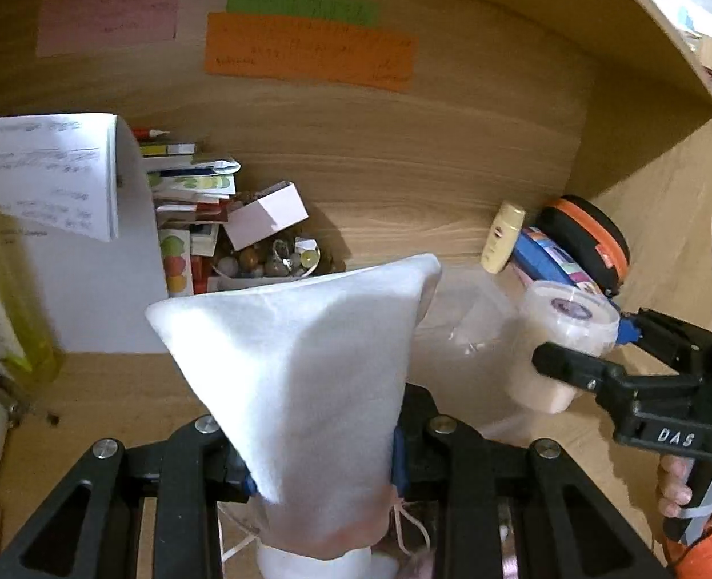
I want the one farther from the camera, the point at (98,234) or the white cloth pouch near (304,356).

The point at (98,234).

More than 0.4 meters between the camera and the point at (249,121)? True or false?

False.

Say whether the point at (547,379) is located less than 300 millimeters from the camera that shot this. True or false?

True.

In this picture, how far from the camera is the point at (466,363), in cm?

33.7 centimeters.

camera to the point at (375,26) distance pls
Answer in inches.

10.8 inches.

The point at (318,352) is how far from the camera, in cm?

7.7 centimeters.

